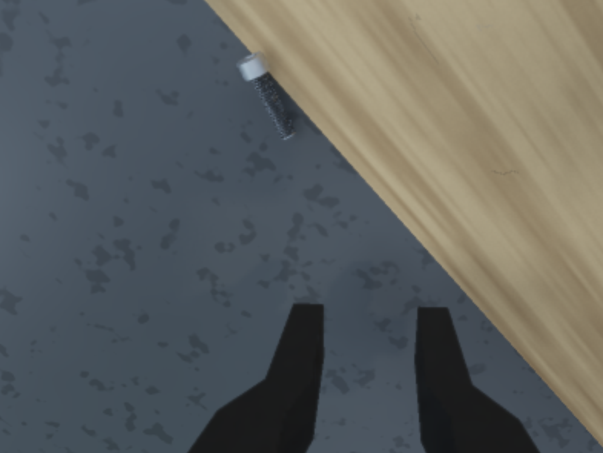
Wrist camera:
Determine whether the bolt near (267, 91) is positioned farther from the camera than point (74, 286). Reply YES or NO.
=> NO
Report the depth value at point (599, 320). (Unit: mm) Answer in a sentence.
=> From the lens, point (599, 320) is about 189 millimetres away.
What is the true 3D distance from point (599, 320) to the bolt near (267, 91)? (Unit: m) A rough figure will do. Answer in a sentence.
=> distance from point (599, 320) to the bolt near (267, 91) is roughly 0.14 metres
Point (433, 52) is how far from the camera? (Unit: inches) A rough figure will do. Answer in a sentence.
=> Point (433, 52) appears at a camera distance of 6 inches.
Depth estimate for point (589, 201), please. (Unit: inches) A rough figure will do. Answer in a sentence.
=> Point (589, 201) has a depth from the camera of 7 inches.
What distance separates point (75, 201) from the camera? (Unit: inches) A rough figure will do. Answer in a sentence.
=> Along the camera's viewing axis, point (75, 201) is 7 inches out.
